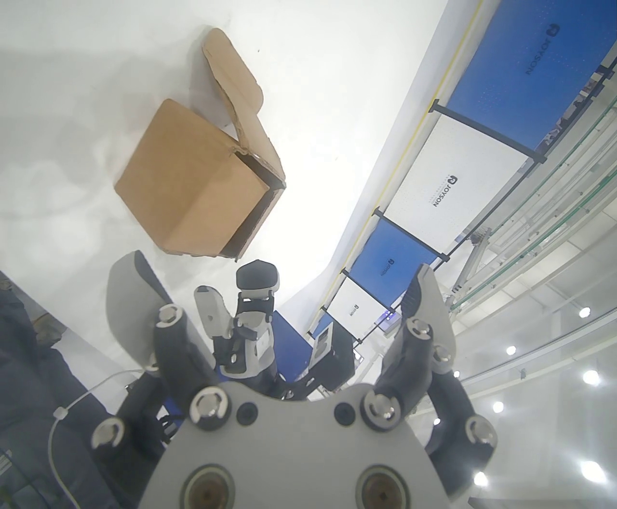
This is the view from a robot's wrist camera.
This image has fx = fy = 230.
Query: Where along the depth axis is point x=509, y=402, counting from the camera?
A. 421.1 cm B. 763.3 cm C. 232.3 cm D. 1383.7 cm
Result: A.
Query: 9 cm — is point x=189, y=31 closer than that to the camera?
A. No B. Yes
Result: A.
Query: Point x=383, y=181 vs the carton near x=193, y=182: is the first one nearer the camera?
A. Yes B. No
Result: B.
